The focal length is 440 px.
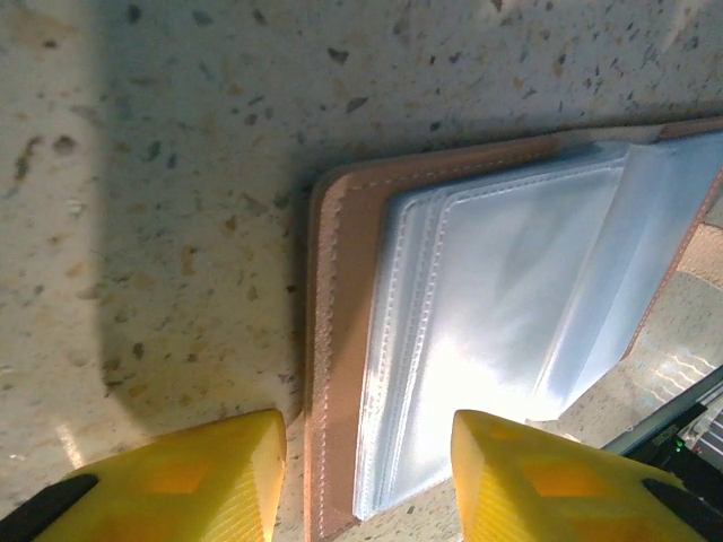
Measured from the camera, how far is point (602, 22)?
89 millimetres

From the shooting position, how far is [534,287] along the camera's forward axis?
10.4cm

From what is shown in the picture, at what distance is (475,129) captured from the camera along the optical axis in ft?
0.273

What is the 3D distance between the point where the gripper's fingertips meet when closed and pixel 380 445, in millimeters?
12

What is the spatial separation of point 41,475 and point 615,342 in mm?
178

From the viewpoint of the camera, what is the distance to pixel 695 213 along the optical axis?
0.501 ft

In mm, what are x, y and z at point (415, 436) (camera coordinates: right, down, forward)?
(13, 41, 108)

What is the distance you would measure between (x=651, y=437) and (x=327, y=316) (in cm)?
43.2

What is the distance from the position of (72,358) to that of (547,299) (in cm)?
10.0

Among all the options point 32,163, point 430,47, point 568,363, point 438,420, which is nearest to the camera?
point 32,163

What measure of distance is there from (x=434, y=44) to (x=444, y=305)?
0.046 metres

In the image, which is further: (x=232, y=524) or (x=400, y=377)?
(x=400, y=377)

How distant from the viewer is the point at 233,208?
0.064 m

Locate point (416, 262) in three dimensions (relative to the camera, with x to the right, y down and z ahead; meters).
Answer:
(0.010, -0.001, 0.077)

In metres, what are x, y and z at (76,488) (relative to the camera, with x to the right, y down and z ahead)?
(-0.039, 0.030, 0.060)

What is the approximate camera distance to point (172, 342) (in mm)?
69

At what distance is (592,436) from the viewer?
0.265 m

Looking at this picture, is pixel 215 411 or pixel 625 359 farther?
pixel 625 359

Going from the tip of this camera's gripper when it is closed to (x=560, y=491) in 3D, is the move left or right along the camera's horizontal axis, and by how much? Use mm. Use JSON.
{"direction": "right", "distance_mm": 30}

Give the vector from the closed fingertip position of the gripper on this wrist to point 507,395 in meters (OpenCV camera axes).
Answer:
(0.041, 0.002, 0.034)

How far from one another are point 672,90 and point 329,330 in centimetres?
11.4

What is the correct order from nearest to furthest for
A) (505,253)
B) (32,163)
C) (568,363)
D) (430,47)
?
1. (32,163)
2. (430,47)
3. (505,253)
4. (568,363)

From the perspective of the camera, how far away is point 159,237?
0.197ft

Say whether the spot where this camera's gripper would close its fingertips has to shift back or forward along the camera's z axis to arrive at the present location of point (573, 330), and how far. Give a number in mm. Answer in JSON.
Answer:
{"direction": "forward", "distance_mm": 41}

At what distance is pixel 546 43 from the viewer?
8.3cm

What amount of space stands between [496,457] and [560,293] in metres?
0.059

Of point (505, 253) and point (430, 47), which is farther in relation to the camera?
point (505, 253)
